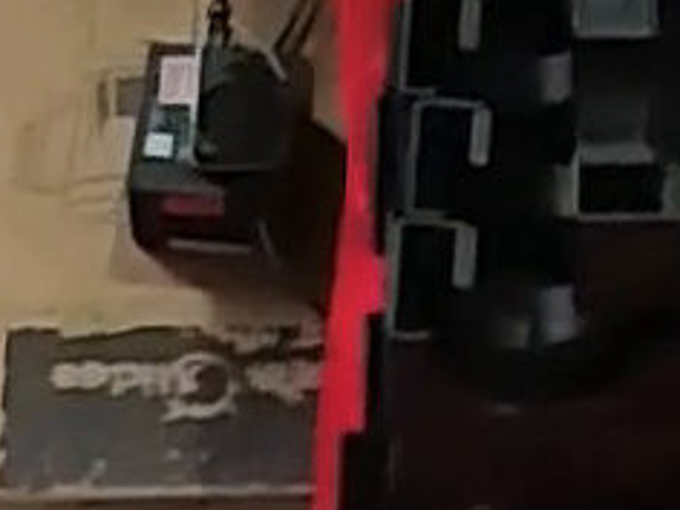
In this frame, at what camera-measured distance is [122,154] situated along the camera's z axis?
0.87 meters

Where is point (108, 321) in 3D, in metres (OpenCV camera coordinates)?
(-0.100, 0.029, 0.827)

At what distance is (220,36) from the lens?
876mm

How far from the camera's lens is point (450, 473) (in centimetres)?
36.2

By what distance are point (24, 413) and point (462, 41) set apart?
0.48 meters

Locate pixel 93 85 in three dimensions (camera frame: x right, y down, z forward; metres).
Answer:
(-0.117, -0.080, 0.903)

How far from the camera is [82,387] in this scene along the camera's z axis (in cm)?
80.2

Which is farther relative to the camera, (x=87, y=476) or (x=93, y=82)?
(x=93, y=82)

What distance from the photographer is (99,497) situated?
77.2cm

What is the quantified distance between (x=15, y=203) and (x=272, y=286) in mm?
130

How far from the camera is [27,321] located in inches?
32.50

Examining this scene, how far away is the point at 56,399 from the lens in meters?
0.80

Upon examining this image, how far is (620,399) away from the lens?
1.068ft

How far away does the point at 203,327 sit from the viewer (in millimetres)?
826

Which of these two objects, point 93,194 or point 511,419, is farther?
point 93,194

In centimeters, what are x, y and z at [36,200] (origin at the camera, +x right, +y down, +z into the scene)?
(-13.9, -2.5, 87.1)

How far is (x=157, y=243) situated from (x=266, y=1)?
18.0cm

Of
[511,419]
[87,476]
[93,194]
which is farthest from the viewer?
[93,194]

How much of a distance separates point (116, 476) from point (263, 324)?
96mm

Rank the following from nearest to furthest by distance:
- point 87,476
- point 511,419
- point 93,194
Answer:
point 511,419
point 87,476
point 93,194

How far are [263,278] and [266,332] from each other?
27 mm

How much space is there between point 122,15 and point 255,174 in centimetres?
23.1
